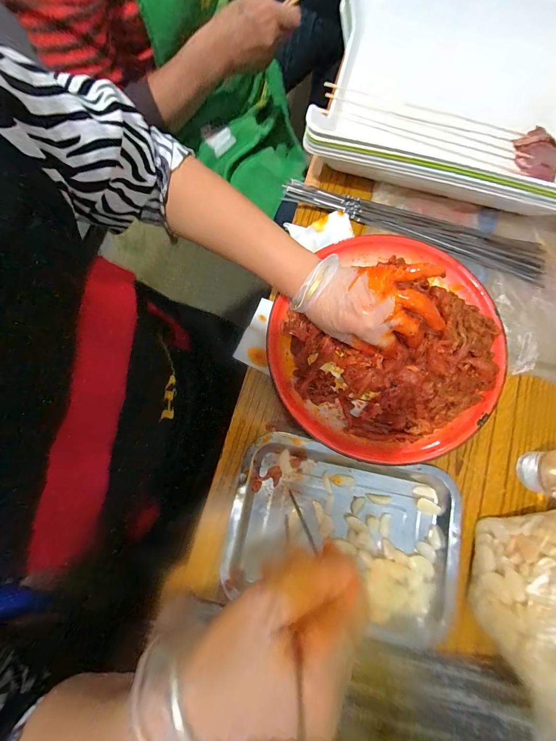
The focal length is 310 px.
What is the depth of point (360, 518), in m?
0.341
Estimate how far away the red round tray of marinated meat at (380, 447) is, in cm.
38.0
